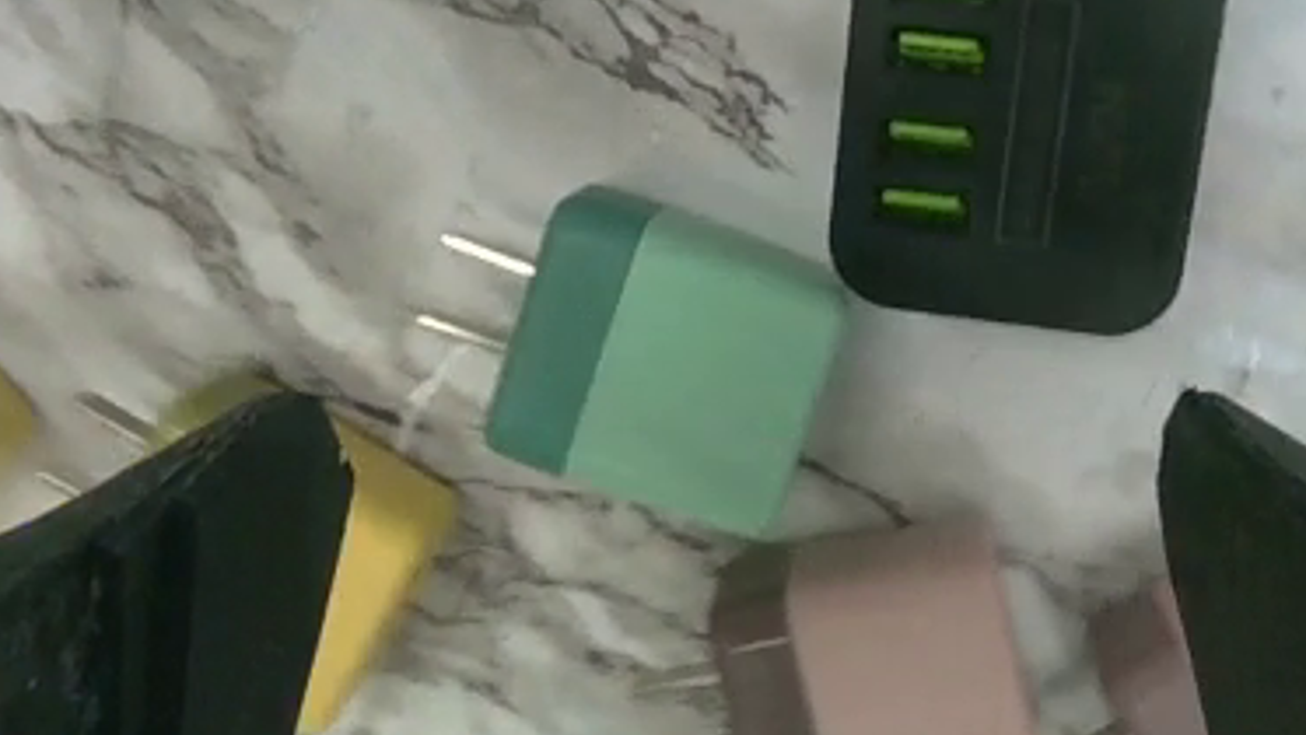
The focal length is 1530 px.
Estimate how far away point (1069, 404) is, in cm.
24.4
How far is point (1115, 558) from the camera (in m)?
0.247
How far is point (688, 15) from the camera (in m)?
0.240
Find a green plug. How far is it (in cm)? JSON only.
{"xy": [670, 358], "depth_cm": 22.0}
